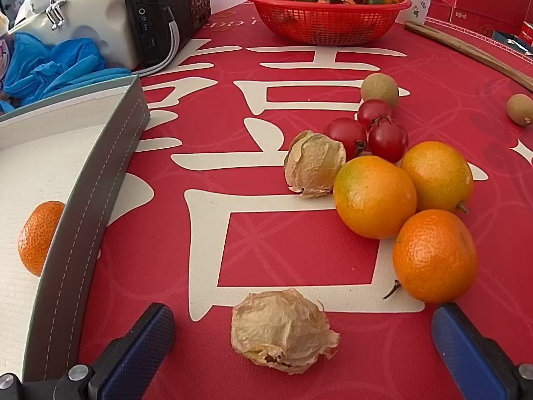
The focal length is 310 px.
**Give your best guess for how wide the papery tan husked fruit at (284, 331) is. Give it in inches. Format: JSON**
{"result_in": 1.3}

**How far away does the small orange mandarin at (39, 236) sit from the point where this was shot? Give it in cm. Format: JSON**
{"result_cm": 9.5}

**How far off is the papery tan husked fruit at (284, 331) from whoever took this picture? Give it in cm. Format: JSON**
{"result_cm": 8.7}

